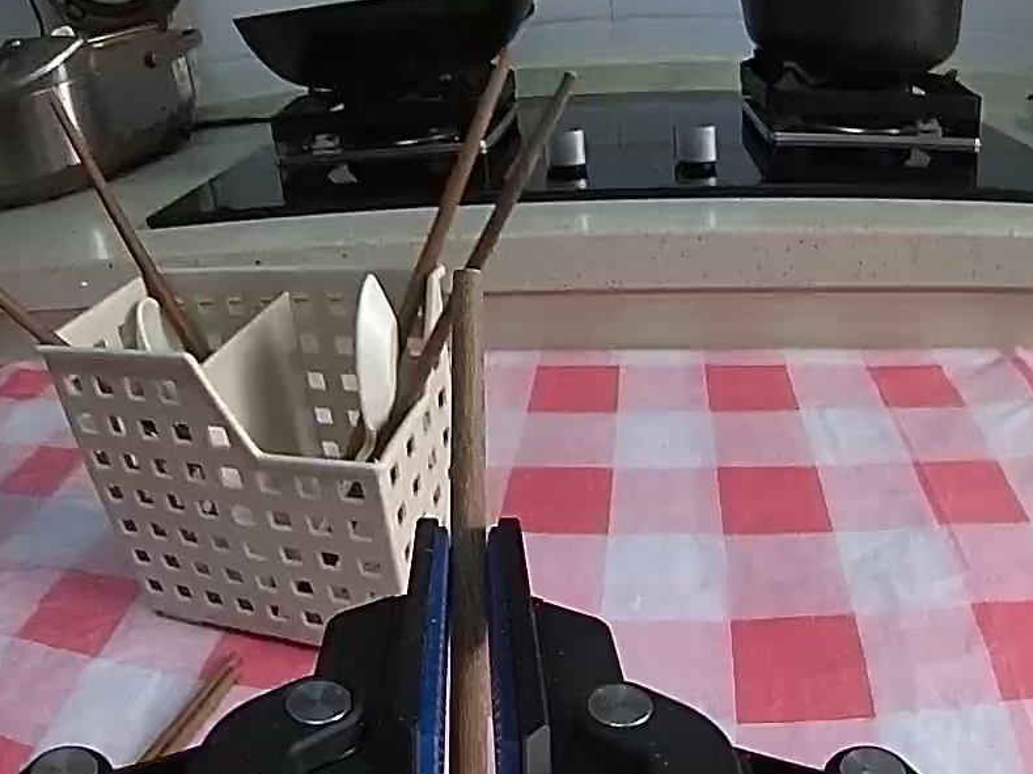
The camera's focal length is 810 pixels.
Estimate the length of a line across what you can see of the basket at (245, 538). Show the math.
Actual size ≈ 16.0 cm
Edge pixels: (245, 271), (245, 630)
Size in pixels = 630 - 271 = 359 px
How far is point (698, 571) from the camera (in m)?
0.353
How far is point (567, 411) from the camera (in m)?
0.494
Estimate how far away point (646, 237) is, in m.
0.496
